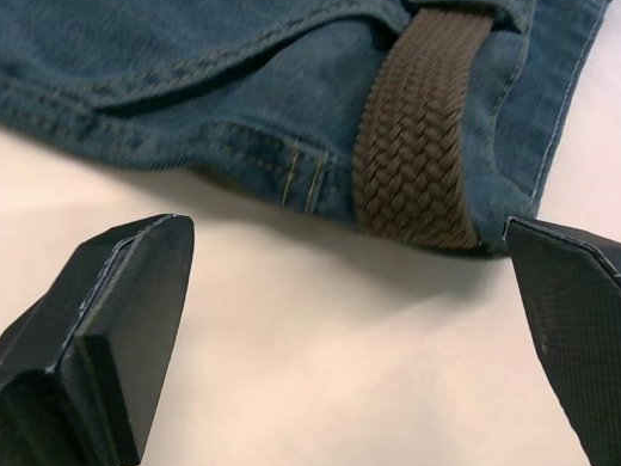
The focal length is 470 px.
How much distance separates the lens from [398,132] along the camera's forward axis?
0.12 metres

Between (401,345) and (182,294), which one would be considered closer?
(182,294)

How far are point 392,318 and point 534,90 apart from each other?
0.326ft

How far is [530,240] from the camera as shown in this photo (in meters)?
0.09

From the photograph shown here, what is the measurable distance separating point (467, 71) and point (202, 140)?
0.07 metres

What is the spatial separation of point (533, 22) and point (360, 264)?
0.12 m

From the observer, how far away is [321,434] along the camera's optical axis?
0.387 feet

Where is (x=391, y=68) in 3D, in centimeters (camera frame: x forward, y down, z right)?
(13.3, -4.7, 2.3)

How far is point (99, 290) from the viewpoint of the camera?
0.06 m

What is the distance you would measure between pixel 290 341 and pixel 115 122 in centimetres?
7.7

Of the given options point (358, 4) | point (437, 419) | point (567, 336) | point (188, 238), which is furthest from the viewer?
point (358, 4)

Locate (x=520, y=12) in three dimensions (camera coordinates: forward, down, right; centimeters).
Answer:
(16.1, -7.7, 7.3)

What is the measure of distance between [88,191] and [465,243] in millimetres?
102

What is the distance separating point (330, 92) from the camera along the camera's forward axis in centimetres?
13.0

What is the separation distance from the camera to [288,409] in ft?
0.39

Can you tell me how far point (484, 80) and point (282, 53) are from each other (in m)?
0.06

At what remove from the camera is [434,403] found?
124mm

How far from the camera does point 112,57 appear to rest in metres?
0.13

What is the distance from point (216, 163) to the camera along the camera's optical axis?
0.12 metres

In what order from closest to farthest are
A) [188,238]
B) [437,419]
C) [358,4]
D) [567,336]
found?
[567,336] < [188,238] < [437,419] < [358,4]

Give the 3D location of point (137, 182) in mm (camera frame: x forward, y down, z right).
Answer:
(133, -14, -49)

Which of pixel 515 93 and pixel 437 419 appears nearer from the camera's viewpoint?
pixel 437 419
